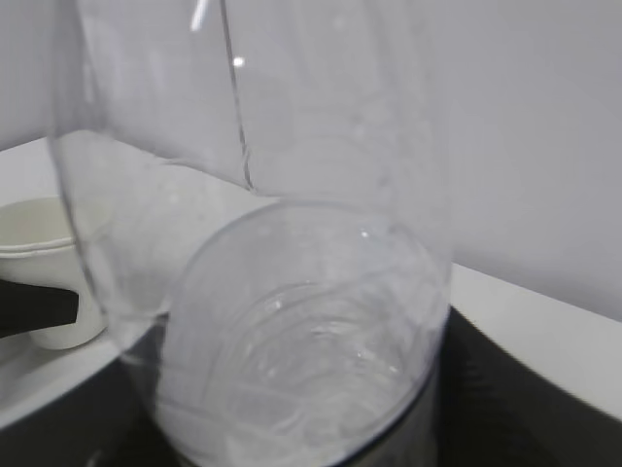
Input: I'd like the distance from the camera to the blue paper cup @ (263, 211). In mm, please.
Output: can't see any blue paper cup
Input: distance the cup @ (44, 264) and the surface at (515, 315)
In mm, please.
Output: approx. 319 millimeters
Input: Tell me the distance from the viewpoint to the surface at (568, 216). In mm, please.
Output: approx. 327 millimeters
